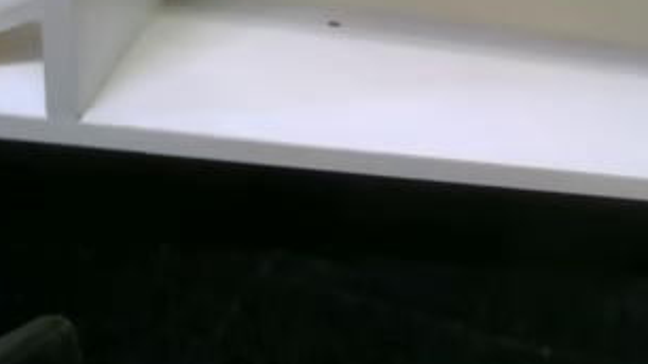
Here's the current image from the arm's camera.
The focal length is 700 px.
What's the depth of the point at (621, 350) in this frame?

I'd estimate 13.7 in.

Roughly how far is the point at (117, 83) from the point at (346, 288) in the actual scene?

About 6.1 in, straight-line.

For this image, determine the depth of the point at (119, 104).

12.6 in from the camera.

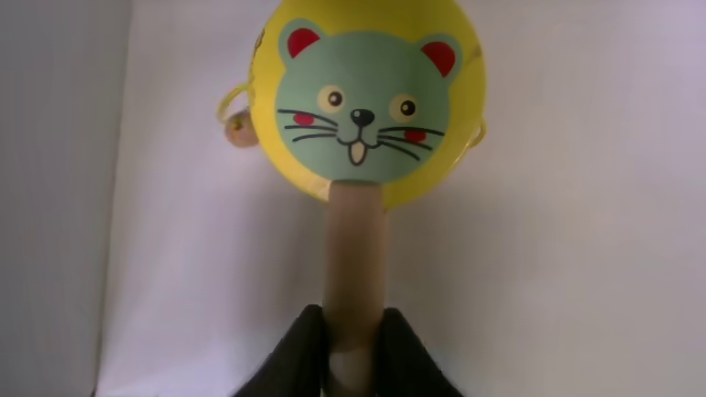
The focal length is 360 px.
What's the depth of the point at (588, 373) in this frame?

I'd estimate 4.5 in.

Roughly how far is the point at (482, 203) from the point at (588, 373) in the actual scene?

About 2.5 in, straight-line.

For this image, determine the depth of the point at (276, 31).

3.2 in from the camera.

